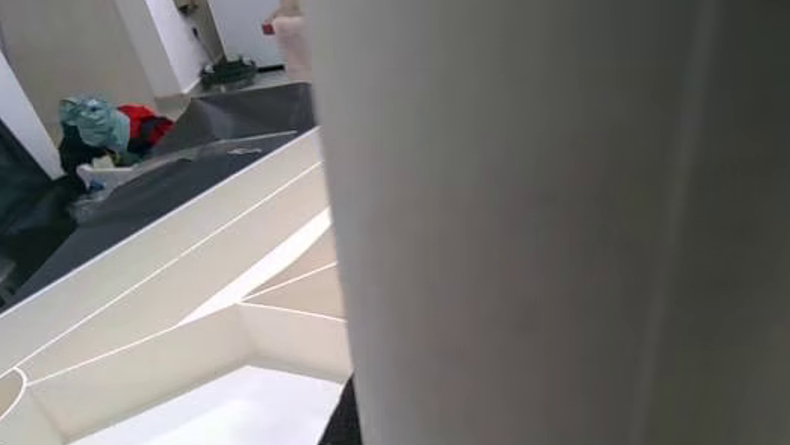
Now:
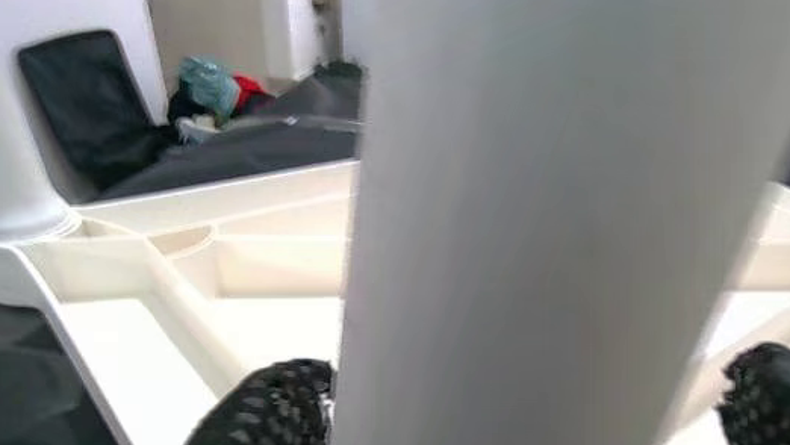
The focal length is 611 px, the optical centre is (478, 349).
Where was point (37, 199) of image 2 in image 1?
out of view
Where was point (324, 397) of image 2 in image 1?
moved
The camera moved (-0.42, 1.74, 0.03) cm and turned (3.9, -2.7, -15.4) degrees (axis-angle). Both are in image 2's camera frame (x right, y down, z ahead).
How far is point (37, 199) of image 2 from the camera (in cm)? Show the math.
Match in image 1: out of view, so can't triangulate
Depth ≈ 30.1 cm
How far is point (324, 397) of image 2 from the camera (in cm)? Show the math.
Match in image 1: it moved, so can't triangulate
Depth ≈ 8.9 cm
